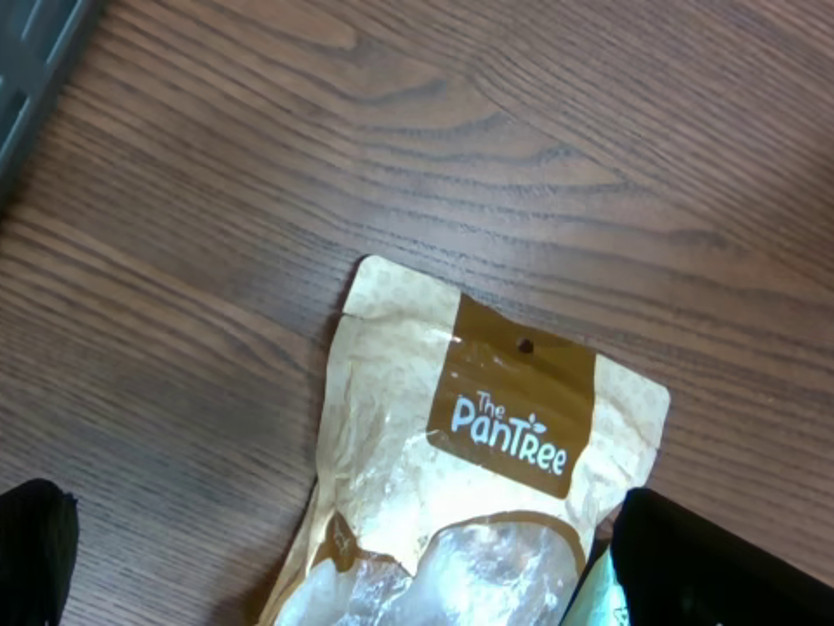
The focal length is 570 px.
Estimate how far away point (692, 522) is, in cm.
7.8
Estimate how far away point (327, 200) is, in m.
0.233
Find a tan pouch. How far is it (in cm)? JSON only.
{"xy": [492, 428], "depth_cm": 21.6}
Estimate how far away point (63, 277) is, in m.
0.225
